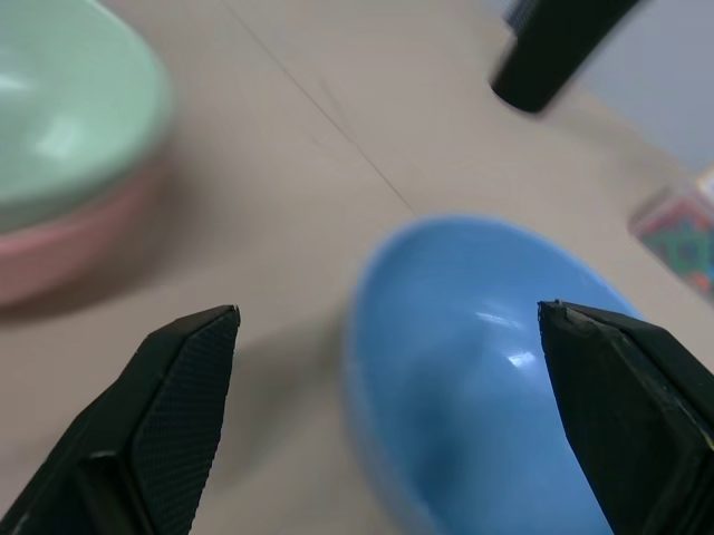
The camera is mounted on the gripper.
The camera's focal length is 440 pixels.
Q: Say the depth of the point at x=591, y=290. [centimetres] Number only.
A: 21.0
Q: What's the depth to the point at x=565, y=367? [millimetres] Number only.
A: 87
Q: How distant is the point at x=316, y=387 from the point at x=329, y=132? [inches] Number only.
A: 7.3
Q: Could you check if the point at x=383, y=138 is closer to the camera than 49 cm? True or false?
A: True
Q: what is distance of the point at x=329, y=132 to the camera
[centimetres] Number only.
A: 29.3
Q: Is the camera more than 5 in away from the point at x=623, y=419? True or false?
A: False
